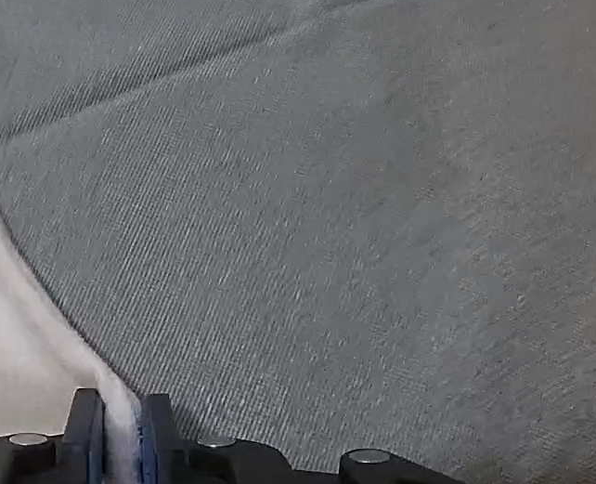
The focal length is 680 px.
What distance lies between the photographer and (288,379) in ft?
0.603

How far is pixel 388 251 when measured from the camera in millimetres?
203

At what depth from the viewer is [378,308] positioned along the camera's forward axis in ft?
0.640

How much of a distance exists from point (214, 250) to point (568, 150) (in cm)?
12.6

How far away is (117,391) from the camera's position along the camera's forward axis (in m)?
0.173

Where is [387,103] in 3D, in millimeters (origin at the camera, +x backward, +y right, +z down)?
(-227, 30, -45)

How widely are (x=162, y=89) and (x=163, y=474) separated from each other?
15.2 centimetres

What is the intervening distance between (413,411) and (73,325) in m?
0.095

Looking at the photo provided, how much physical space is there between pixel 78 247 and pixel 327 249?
71mm

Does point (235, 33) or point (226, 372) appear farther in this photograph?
point (235, 33)

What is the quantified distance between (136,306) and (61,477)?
100 mm

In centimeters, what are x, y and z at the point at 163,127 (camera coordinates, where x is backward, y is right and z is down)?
(-21.4, -4.1, -3.6)

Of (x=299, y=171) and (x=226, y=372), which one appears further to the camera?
(x=299, y=171)

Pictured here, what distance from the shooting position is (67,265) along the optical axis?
0.626 feet

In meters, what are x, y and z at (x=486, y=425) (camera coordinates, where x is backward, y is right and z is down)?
(-0.184, 0.054, 0.049)

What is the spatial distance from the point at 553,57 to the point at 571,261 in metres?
0.082

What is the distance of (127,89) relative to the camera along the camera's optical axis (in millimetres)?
220

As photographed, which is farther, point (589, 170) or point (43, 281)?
point (589, 170)

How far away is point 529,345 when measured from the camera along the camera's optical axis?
19.5 cm

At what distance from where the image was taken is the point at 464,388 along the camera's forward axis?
188mm

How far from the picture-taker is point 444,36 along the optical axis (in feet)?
0.796
